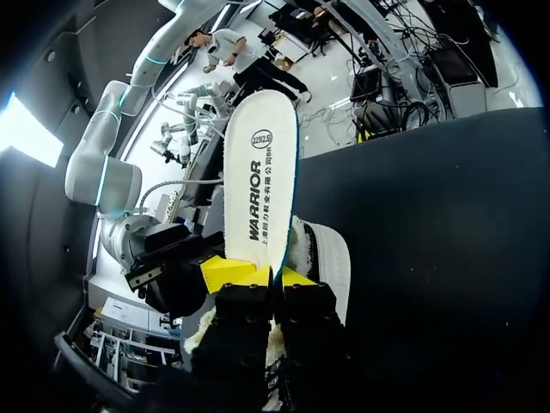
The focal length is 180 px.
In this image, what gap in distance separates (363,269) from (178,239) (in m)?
0.19

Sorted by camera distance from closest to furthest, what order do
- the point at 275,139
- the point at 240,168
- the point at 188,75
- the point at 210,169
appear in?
the point at 275,139
the point at 240,168
the point at 210,169
the point at 188,75

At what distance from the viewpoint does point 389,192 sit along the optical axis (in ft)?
0.46

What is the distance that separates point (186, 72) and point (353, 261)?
19.558 ft

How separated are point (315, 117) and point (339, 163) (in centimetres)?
177.8

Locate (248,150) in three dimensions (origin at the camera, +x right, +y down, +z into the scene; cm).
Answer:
(-1.8, -3.4, 11.3)

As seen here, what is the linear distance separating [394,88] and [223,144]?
3.868 feet

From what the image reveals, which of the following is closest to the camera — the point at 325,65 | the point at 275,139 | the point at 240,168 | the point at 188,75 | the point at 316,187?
the point at 275,139

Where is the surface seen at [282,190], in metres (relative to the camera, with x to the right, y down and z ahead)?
(0.003, -0.006, 0.097)

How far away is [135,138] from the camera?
10.657ft

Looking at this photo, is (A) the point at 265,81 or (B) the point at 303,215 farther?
(A) the point at 265,81

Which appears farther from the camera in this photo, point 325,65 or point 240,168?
point 325,65

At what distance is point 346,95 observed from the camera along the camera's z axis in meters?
1.45

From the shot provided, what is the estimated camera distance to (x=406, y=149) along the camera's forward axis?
0.13 m

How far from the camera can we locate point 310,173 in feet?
0.78

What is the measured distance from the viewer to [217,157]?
46.33 inches

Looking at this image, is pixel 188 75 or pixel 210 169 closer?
pixel 210 169

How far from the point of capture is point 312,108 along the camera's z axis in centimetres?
184.5

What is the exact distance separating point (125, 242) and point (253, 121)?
9.11 inches

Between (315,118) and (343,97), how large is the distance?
1.225 feet

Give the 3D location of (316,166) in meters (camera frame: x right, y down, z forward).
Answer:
(0.053, -0.048, 0.235)

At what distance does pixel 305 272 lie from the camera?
0.11 m

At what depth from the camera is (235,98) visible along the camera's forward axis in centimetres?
186.5
